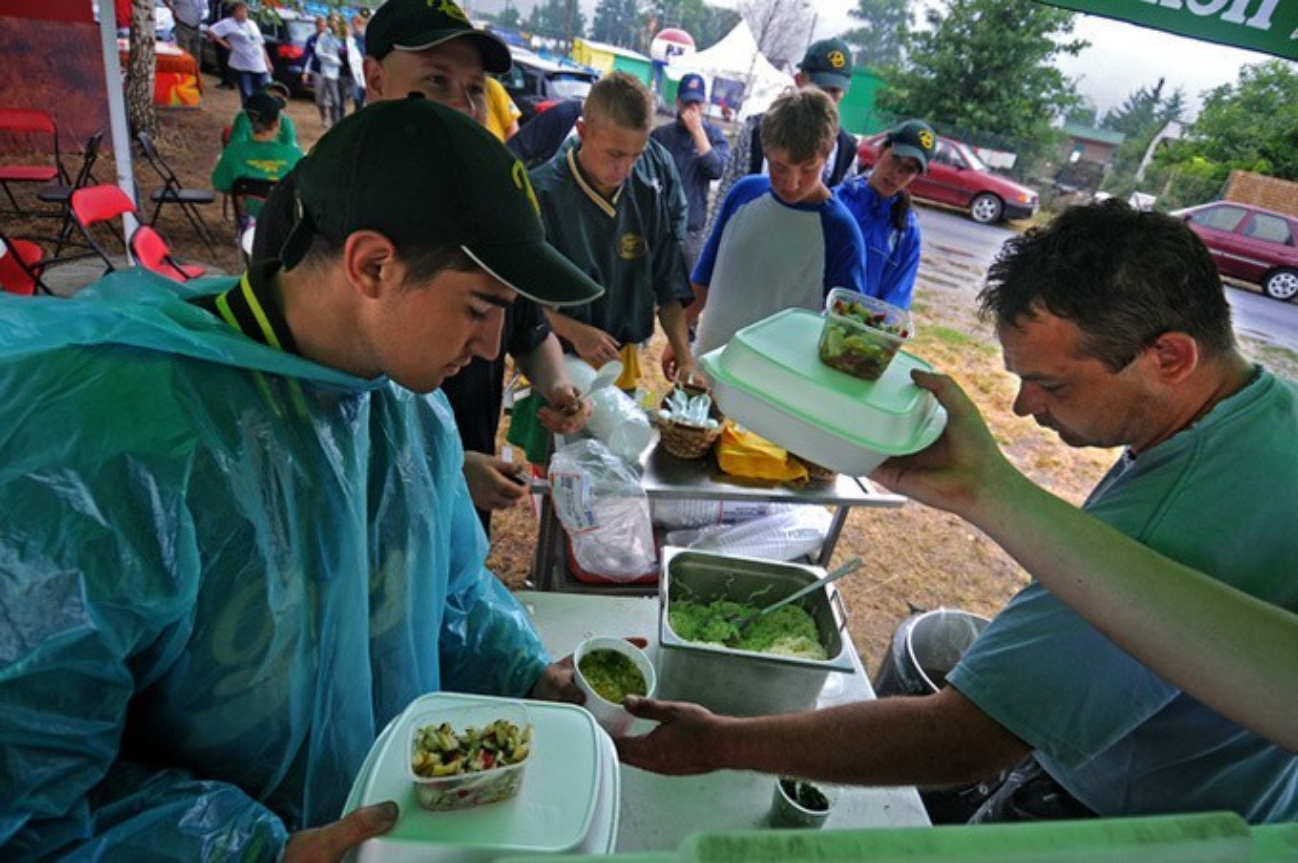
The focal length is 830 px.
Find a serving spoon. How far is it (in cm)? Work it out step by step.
Location: (796, 594)
Edges: (732, 625), (861, 562)
Apparent span = √((861 − 732)² + (625 − 562)²) = 144 px
True span ≈ 18.1 cm
Depth = focal length × true span ÷ apparent span = 830 × 18.1 ÷ 144 = 104.3 cm
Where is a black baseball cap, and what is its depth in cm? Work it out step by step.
Location: (430, 197)
Edges: (312, 151), (602, 289)
Apparent span = √((602 − 312)² + (289 − 151)²) = 321 px
True span ≈ 27.3 cm
Depth = focal length × true span ÷ apparent span = 830 × 27.3 ÷ 321 = 70.6 cm
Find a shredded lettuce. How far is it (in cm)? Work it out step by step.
Location: (754, 636)
Edges: (667, 615), (819, 638)
Apparent span = √((819 − 667)² + (638 − 615)²) = 154 px
True span ≈ 20.3 cm
Depth = focal length × true span ÷ apparent span = 830 × 20.3 ÷ 154 = 109.4 cm
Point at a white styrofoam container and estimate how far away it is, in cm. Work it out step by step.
Location: (819, 396)
Edges: (703, 356), (936, 438)
Apparent span = √((936 − 703)² + (438 − 356)²) = 247 px
True span ≈ 24.8 cm
Depth = focal length × true span ÷ apparent span = 830 × 24.8 ÷ 247 = 83.3 cm
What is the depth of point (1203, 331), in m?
0.82
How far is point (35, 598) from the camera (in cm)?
56.7
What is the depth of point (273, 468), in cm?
69.0
